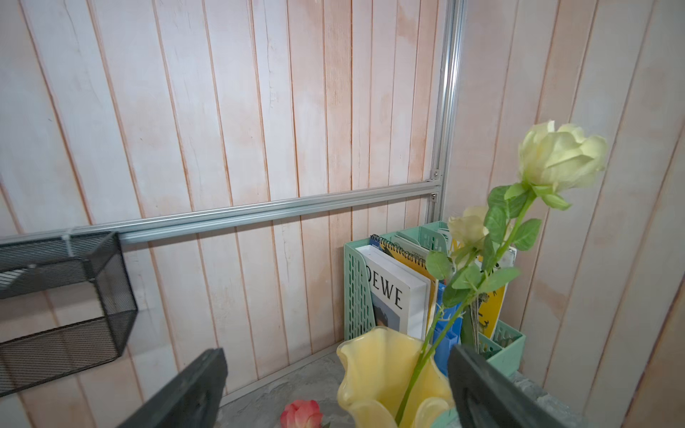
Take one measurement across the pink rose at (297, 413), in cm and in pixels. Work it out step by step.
Actual size: about 7.5 cm
Endpoints: (281, 413), (321, 413)
Size in the image = 321 - 281 = 40 px
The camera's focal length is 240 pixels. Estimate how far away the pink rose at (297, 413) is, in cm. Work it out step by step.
Distance from the camera = focal length * actual size / size in the image = 240 * 7.5 / 40 = 45.0 cm
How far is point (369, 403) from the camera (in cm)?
26.2
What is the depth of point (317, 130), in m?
0.514
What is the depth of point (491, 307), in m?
0.549
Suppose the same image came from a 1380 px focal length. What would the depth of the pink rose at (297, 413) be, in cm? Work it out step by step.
Distance from the camera = focal length * actual size / size in the image = 1380 * 7.5 / 40 = 258.8 cm
